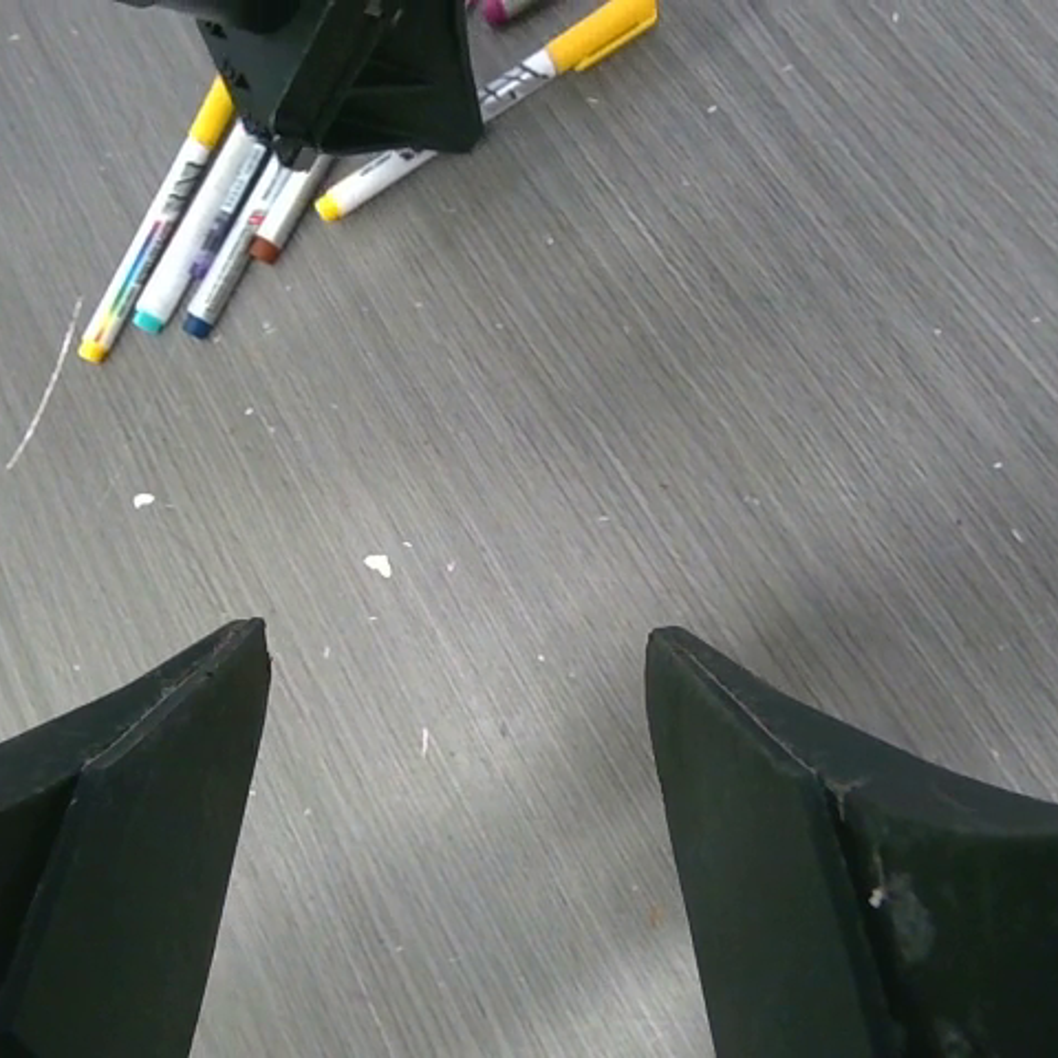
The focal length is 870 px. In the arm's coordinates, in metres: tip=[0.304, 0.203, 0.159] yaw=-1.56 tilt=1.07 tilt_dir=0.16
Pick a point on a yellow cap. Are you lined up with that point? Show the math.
Yellow cap: pixel (589, 34)
Going straight down, the gripper lands at: (574, 665)
Gap right in the image ≈ 0.013 m
Gap up in the image ≈ 0.219 m
Image right, in the arm's axes = (cos(yaw), sin(yaw)) = (cos(-1.56), sin(-1.56)) = (0.011, -1.000)
Image up, in the arm's axes = (-sin(yaw), cos(yaw)) = (1.000, 0.011)
Move = gap right · image right + gap up · image up = 0.013 · (0.011, -1.000) + 0.219 · (1.000, 0.011) = (0.219, -0.011) m
Goal = tip + move = (0.304, 0.203) + (0.219, -0.011) = (0.523, 0.192) m
Length of the move = √(0.219² + (-0.011)²) = 0.219 m
Lined up (within 0.02 m)? 0.219 ≥ 0.02, so no
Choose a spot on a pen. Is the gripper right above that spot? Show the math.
Pen: pixel (505, 89)
Going straight down, the gripper lands at: (574, 665)
Gap right in the image ≈ -0.020 m
Gap up in the image ≈ 0.211 m
Image right, in the arm's axes = (cos(yaw), sin(yaw)) = (cos(-1.56), sin(-1.56)) = (0.011, -1.000)
Image up, in the arm's axes = (-sin(yaw), cos(yaw)) = (1.000, 0.011)
Move = gap right · image right + gap up · image up = -0.020 · (0.011, -1.000) + 0.211 · (1.000, 0.011) = (0.211, 0.022) m
Goal = tip + move = (0.304, 0.203) + (0.211, 0.022) = (0.515, 0.225) m
Length of the move = √(0.211² + 0.022²) = 0.212 m
Lined up (within 0.02 m)? 0.212 ≥ 0.02, so no
